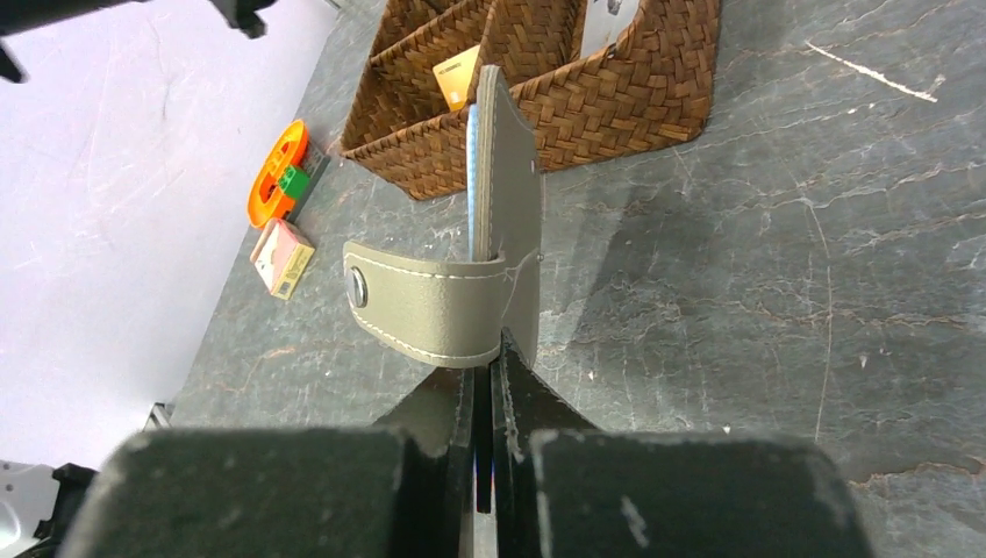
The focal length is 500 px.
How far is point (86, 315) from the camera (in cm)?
67.4
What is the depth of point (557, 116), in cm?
27.4
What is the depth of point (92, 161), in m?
0.662
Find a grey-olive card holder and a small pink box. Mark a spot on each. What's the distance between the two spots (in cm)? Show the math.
Grey-olive card holder: pixel (505, 150), depth ≈ 11.7 cm
Small pink box: pixel (281, 258), depth ≈ 55.1 cm
Offset in the image plane ≈ 23.3 cm
Depth offset = 55.1 − 11.7 = 43.4 cm
Distance = √(offset in the image plane² + depth offset²) = √(23.3² + 43.4²) = 49.3 cm
